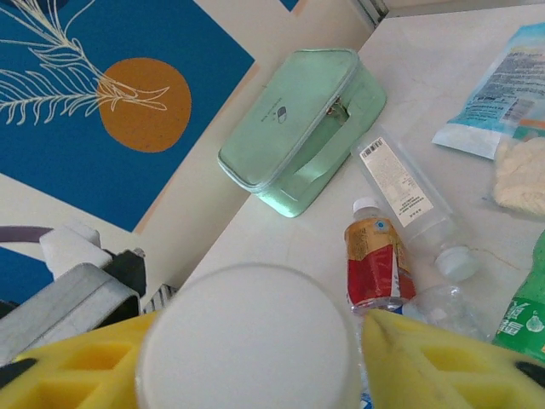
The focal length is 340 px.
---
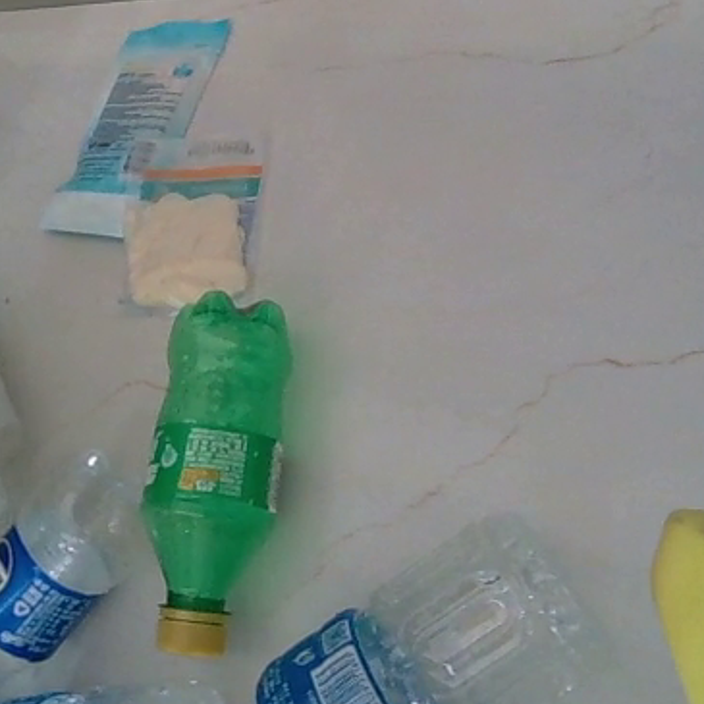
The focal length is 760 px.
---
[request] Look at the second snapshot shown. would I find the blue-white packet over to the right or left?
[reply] left
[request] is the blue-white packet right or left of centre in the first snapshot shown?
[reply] right
